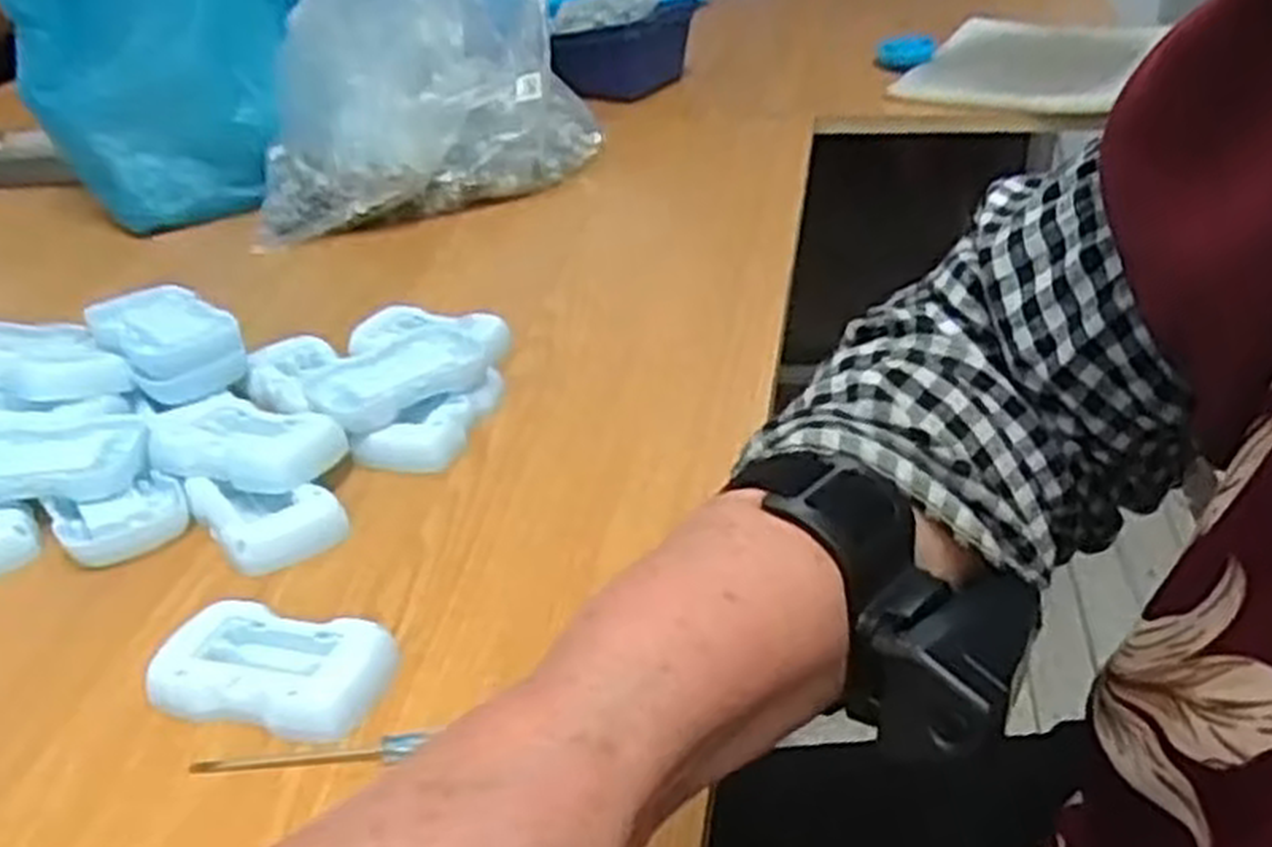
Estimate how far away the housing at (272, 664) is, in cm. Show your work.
Opposite edges: (153, 655), (385, 691)
Real span ≈ 9.0 cm
Apparent span = √((385 - 153)² + (691 - 655)²) = 235 px
Focal length ≈ 1090 px
Depth = focal length × real span / apparent span = 1090 × 9.0 / 235 = 41.7 cm
